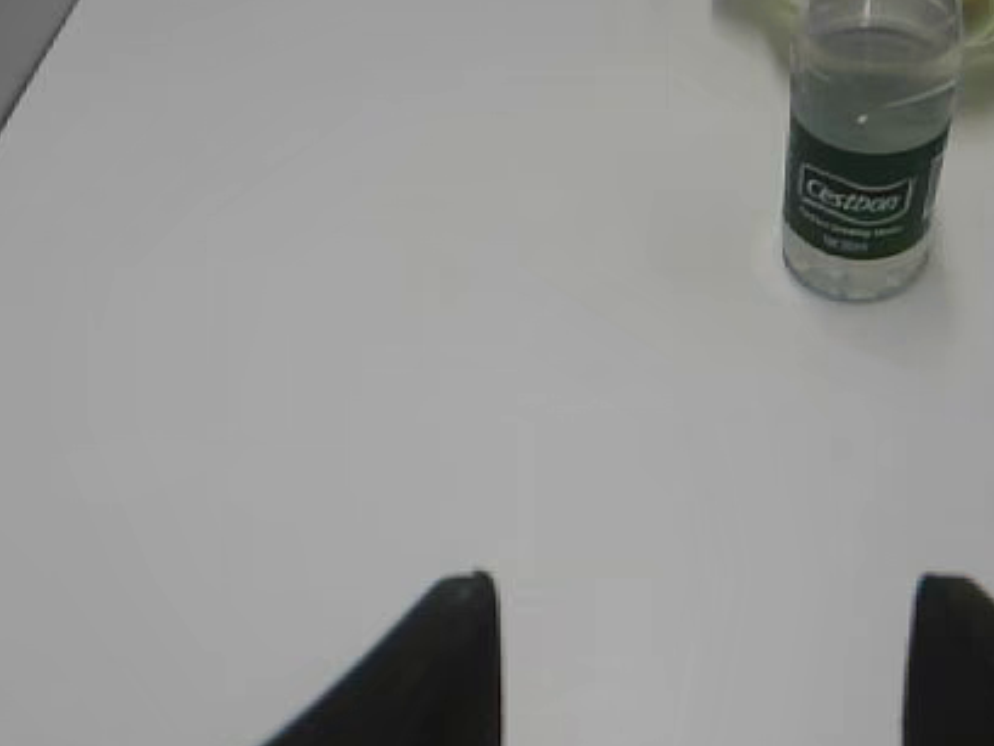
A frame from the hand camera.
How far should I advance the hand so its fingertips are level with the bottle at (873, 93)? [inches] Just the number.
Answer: 12
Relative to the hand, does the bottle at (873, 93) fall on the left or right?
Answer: right
